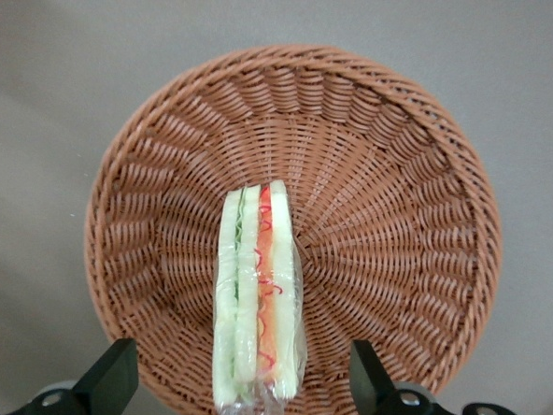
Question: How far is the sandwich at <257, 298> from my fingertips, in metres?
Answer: 0.056

